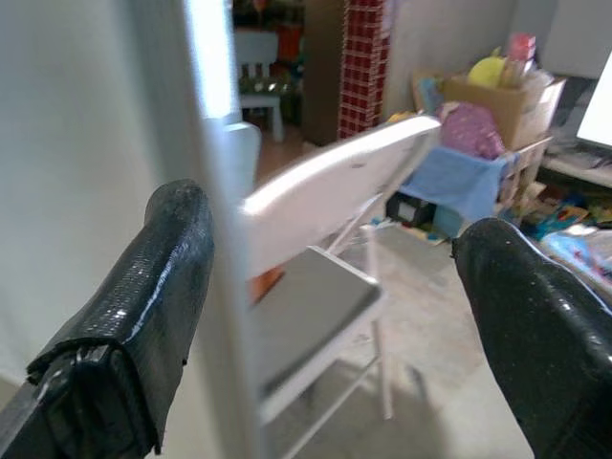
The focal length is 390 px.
**Question:** Which is nearer to the camera, would you say: pixel (x=246, y=418) or pixel (x=485, y=246)?
**Answer:** pixel (x=485, y=246)

**Question:** What's the depth to the white folding chair at (x=330, y=248)? Round it.
**Answer:** 32 in

